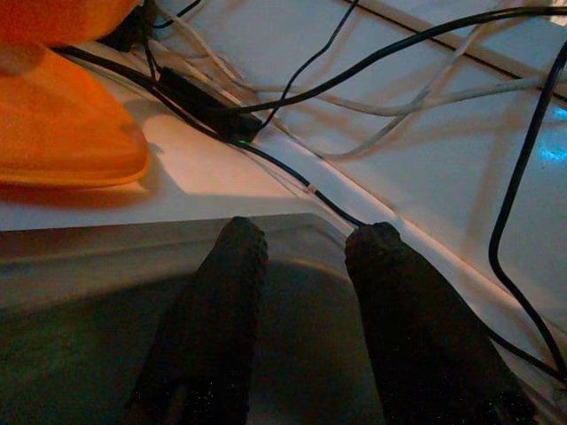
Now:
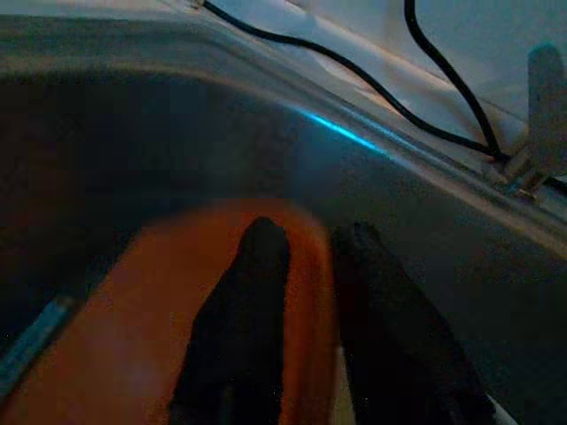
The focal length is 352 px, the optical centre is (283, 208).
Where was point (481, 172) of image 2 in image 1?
[553, 402]
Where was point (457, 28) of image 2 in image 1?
[528, 260]
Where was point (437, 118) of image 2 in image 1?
[506, 330]
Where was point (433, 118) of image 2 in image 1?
[502, 330]
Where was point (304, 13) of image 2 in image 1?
[394, 215]
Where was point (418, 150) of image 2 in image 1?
hidden
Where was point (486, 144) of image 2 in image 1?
[556, 369]
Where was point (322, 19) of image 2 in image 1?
[409, 222]
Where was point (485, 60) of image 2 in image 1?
[553, 291]
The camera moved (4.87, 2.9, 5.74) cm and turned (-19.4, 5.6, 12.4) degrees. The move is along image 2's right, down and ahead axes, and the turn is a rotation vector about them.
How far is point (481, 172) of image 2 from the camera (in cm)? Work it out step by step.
In image 1: (553, 402)
Lens distortion: small
Without the rotation = (553, 402) rotated by (19.4, -5.6, -12.4) degrees = (500, 212)
Disparity in y = 212 - 172 = 40 px
Pixels from centre = 212 - 208 = 4 px
Depth = (focal length * move down - pixels from centre * move ahead) / disparity = (352 * 2.9 - 4 * 5.74) / 40 = (1020.8 - 22.96) / 40 = 997.84 / 40 = 24.9 cm
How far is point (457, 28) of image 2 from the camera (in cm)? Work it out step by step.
In image 1: (528, 260)
Lens distortion: small
Without the rotation = (528, 260) rotated by (19.4, -5.6, -12.4) degrees = (479, 92)
Disparity in y = 92 - 28 = 64 px
Pixels from centre = 92 - 208 = -116 px
Depth = (focal length * move down - pixels from centre * move ahead) / disparity = (352 * 2.9 - (-116) * 5.74) / 64 = (1020.8 - (-665.84)) / 64 = 1686.64 / 64 = 26.4 cm
